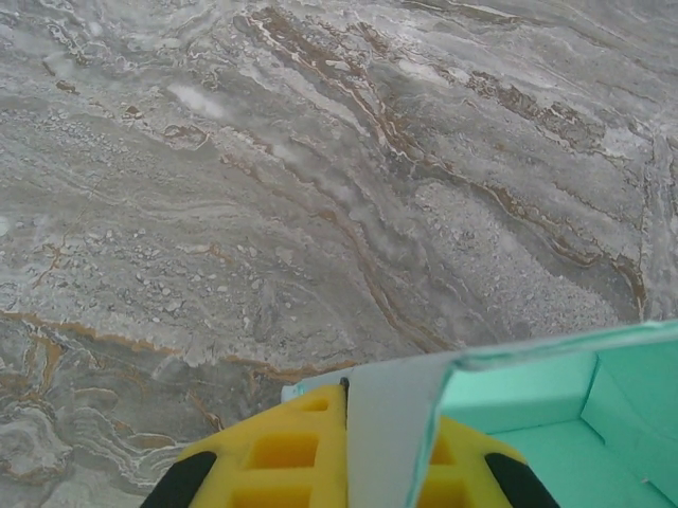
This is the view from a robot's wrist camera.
<question>What's the range from the camera to pixel (113, 399)? Answer in cm. Roughly is fine. Leave out the unit.</question>
<answer>17</answer>
<question>depth from camera for pixel (5, 151)
Answer in cm. Roughly is fine. Leave out the unit.</question>
<answer>19</answer>
<question>Say whether pixel (76, 334) is located less than 30 cm from the camera that shot this. Yes or no?</question>
<answer>Yes.</answer>
<question>Pixel (27, 66): how much farther than pixel (488, 404)? Answer in cm. Roughly is fine. Leave out the unit.</question>
<answer>3</answer>
